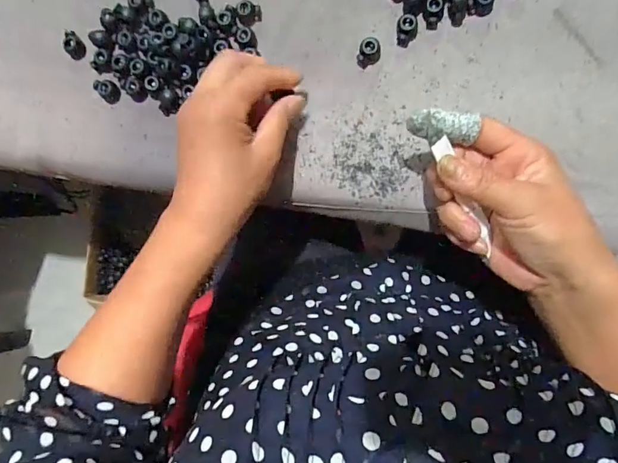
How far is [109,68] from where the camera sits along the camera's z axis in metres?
0.366

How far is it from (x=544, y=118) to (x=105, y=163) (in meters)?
0.351

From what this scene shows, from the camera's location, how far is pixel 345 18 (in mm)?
346

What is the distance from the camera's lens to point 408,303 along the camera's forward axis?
353 millimetres

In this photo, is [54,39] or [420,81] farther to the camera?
[54,39]

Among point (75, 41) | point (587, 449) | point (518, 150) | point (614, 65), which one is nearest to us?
point (587, 449)

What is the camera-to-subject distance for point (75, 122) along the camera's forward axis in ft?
1.231

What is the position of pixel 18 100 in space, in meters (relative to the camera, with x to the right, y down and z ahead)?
(-0.251, -0.113, 0.379)

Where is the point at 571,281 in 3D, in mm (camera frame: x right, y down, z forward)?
(156, 30, 261)

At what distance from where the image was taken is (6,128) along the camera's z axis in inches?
14.92

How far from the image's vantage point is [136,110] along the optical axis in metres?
0.368

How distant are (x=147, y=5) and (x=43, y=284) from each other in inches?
34.35

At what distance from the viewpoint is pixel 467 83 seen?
33.5 centimetres

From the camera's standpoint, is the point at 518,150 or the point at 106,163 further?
the point at 106,163

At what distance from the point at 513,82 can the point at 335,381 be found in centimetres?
25.6

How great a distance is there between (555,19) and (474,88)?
0.251 feet

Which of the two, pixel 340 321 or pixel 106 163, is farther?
pixel 106 163

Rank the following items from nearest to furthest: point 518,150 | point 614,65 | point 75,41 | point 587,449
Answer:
point 587,449 → point 518,150 → point 614,65 → point 75,41

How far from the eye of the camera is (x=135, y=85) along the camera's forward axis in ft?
1.192

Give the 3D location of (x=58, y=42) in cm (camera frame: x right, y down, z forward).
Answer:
(-21.4, -16.2, 37.5)

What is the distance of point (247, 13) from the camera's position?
1.134 ft

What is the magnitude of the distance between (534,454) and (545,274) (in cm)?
11.4

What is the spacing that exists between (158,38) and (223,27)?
0.053 m
